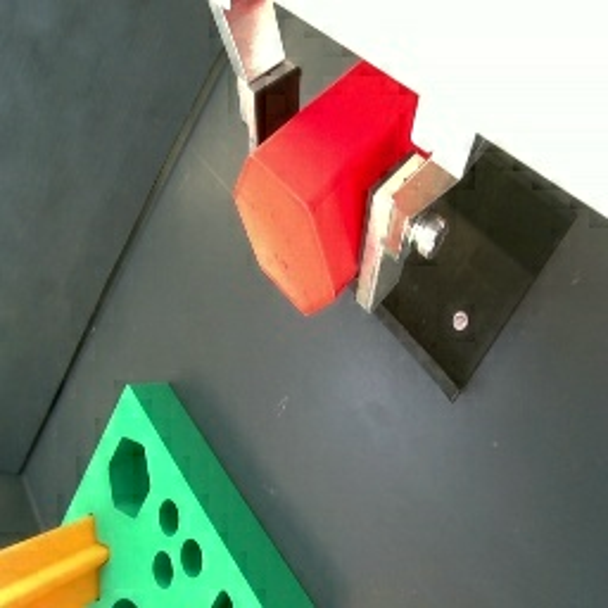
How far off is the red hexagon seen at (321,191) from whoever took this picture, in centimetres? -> 11.0 centimetres
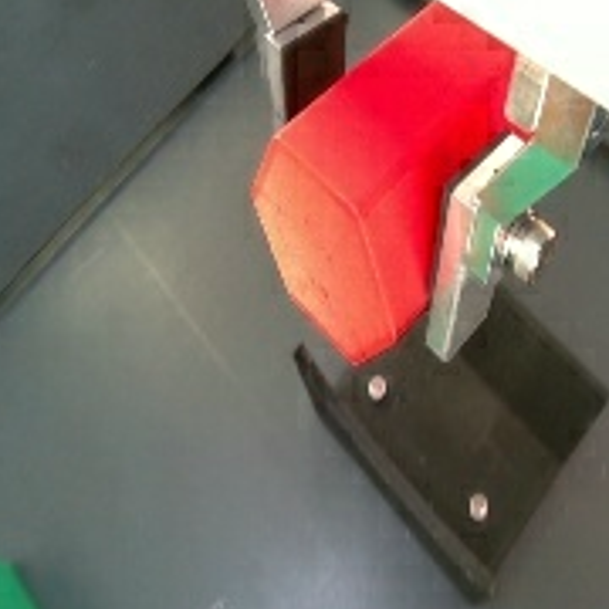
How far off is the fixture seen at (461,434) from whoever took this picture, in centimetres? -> 29.2 centimetres
